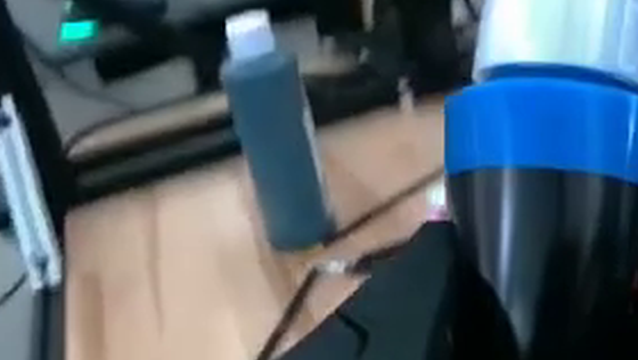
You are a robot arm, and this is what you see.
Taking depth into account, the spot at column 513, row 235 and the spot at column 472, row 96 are 0.7 in apart.
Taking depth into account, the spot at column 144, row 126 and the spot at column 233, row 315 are 13.3 in apart.
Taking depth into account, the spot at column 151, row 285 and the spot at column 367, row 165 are 7.5 in apart.
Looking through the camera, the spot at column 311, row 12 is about 40.9 in away.
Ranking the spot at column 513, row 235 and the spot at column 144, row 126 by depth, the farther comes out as the spot at column 144, row 126.
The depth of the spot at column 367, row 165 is 24.3 in.
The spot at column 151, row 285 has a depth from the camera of 21.3 in.
